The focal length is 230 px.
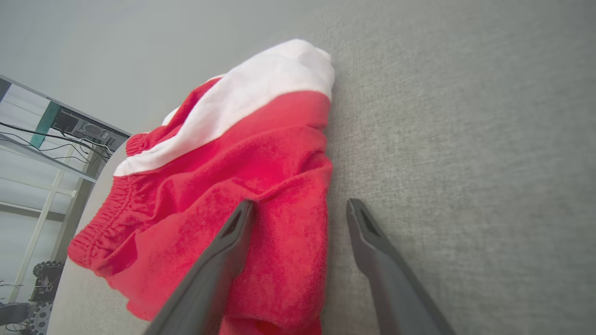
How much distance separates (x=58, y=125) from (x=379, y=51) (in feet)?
4.503

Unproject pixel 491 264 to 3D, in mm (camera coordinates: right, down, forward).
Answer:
(70, 35, 80)

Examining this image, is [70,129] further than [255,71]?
Yes

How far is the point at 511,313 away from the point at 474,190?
0.145ft

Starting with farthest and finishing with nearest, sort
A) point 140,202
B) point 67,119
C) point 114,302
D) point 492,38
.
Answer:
point 67,119
point 114,302
point 140,202
point 492,38

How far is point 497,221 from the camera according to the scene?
8.4 centimetres

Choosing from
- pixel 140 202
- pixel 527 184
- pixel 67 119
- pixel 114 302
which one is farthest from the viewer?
pixel 67 119

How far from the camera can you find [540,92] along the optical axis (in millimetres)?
93

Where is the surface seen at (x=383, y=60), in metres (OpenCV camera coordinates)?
(0.058, -0.071, 0.152)

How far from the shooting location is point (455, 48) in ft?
0.413

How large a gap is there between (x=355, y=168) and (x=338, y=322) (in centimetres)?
7.6

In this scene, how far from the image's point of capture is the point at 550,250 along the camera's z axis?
0.072 meters

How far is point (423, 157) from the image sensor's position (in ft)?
0.360

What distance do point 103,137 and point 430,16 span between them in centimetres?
140.6

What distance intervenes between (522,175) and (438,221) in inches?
1.39

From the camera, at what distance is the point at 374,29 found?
0.553 ft

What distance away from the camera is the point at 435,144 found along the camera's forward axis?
0.359 feet

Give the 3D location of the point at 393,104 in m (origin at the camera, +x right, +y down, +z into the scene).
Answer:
(0.057, -0.036, 0.133)

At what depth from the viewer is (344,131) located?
0.477 feet

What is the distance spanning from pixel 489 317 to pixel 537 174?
0.055m

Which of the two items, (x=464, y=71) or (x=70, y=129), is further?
(x=70, y=129)

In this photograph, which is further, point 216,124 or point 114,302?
point 114,302

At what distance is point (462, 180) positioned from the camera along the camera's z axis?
96 millimetres
